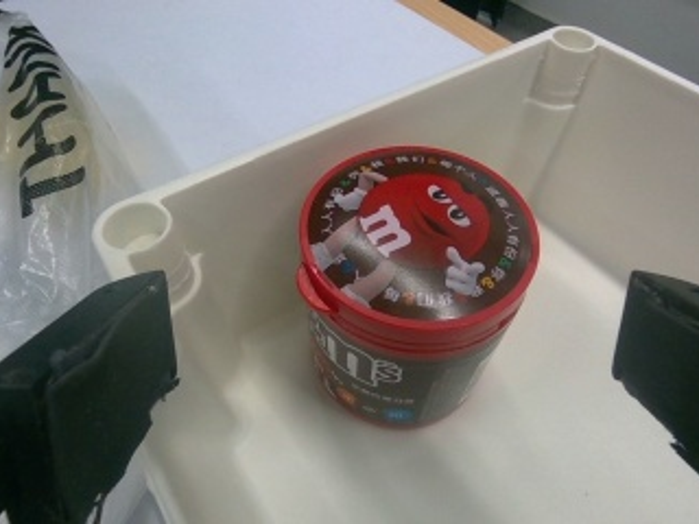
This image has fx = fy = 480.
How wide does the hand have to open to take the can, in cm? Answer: 5.9
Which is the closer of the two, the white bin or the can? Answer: can
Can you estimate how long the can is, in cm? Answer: 8.9
